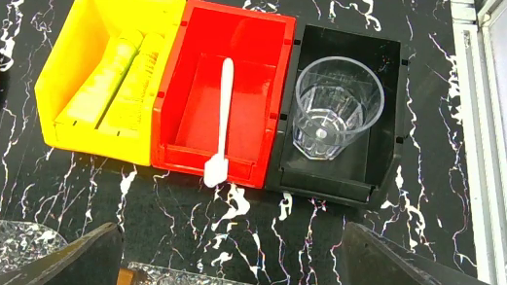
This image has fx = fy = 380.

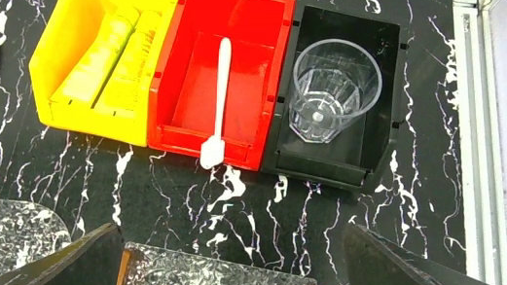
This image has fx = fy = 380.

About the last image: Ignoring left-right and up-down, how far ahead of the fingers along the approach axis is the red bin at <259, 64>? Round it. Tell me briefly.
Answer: Around 33 centimeters to go.
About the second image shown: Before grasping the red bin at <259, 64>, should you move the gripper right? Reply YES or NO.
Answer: YES
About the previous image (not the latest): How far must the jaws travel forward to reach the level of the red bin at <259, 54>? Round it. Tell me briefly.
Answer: 33 centimeters more.
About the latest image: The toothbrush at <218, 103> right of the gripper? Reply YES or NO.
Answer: NO
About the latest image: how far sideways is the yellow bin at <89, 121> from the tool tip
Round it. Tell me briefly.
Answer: Estimate: 15 centimeters to the left.
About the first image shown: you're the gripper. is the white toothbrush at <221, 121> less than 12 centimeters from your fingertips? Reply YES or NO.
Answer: NO
